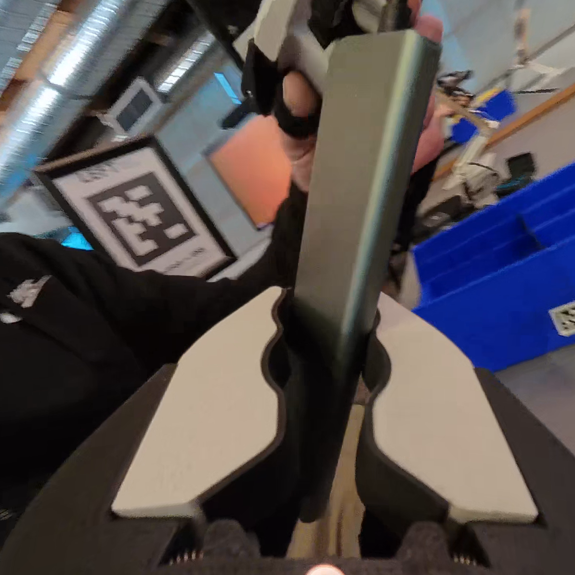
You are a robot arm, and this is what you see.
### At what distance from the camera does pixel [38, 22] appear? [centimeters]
about 300.3cm

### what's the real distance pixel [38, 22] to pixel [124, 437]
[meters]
about 3.788m

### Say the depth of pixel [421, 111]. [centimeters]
about 8.6cm

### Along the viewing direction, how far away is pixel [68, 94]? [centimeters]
about 376.3cm

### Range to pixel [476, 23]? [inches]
about 165.8in

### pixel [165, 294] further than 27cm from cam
yes

